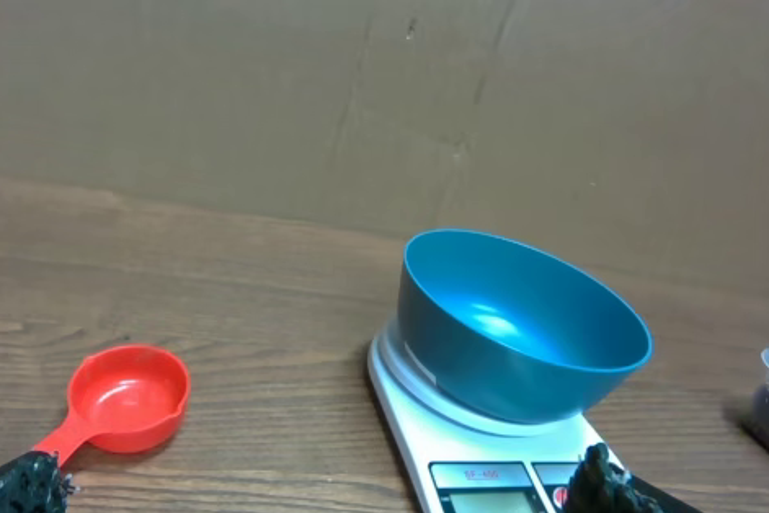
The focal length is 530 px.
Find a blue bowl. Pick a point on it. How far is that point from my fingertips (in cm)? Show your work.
Where the fingertips would meet: pixel (319, 483), depth: about 9.5 cm
Blue bowl: pixel (526, 337), depth: about 42.4 cm
Forward = object depth - fingertip depth = 42.4 - 9.5 = 32.9 cm
Right of the fingertips: about 16.3 cm
Down from the fingertips: about 0.0 cm
Straight-line distance = sqrt(forward^2 + right^2 + down^2) = sqrt(32.9^2 + 16.3^2 + 0.0^2) = 36.7 cm
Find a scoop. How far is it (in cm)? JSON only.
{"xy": [131, 381], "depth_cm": 31.6}
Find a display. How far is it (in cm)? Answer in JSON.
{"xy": [482, 507], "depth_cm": 29.6}
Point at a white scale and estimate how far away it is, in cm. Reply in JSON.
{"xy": [490, 466], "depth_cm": 32.0}
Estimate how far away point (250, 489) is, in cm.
29.2
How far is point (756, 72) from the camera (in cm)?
63.3
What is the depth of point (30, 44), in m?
0.488
